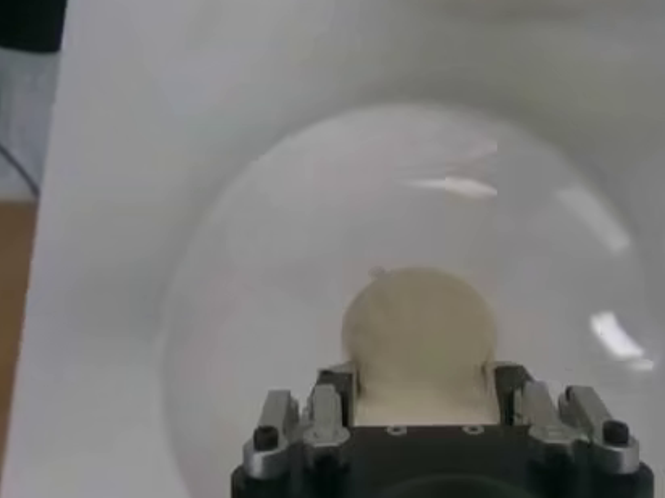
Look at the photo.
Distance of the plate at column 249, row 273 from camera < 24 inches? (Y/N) Y
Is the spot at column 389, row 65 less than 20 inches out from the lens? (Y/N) Y
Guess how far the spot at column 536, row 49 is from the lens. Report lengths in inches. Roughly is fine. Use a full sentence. From where the picture was taken, the spot at column 536, row 49 is about 14 inches away.
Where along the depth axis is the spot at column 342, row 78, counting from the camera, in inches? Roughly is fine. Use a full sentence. Measured from the camera, the spot at column 342, row 78 is 14 inches away.
